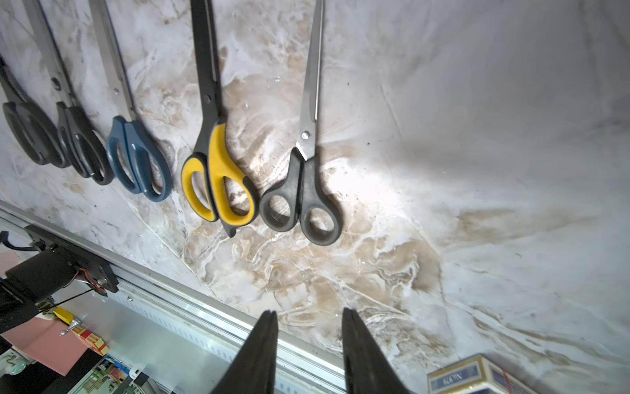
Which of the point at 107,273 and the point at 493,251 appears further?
the point at 107,273

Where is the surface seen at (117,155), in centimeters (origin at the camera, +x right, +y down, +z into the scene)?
(-18.5, -3.6, 21.1)

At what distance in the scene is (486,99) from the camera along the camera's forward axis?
10.1 cm

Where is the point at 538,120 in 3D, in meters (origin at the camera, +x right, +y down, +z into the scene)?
(0.102, -0.031, 0.098)

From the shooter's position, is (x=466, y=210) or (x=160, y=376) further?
(x=160, y=376)

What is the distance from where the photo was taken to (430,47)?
0.100 metres

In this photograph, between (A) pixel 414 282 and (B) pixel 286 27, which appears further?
(A) pixel 414 282

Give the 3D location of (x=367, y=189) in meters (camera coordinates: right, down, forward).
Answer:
(0.037, -0.004, 0.141)

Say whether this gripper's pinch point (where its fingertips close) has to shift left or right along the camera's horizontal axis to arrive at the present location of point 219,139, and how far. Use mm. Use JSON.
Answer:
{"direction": "left", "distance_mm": 65}

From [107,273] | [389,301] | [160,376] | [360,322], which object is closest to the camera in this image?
[360,322]

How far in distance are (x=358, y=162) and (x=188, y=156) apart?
14.3 cm

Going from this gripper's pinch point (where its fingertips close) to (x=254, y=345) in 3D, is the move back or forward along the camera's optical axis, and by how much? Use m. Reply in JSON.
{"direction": "back", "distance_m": 0.023}

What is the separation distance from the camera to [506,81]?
96 mm

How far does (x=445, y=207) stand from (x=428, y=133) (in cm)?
4.3

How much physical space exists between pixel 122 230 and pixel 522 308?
40.9 cm

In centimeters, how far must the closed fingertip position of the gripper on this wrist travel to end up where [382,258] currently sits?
8.5

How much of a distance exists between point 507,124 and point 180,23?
0.617 feet

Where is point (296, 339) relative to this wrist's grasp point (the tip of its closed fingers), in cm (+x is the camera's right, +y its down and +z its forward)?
(-1.7, 10.7, 16.3)

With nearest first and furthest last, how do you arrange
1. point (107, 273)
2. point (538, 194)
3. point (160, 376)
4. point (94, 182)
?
point (538, 194), point (94, 182), point (107, 273), point (160, 376)

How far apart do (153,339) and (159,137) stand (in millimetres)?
454

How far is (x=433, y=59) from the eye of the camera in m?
0.101

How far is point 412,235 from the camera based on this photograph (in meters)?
0.145

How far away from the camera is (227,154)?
0.545 ft

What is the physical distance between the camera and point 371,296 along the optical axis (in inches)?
7.21

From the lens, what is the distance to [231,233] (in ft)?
0.640

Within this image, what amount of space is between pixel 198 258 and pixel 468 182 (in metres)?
0.263

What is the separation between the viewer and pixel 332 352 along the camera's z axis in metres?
0.241
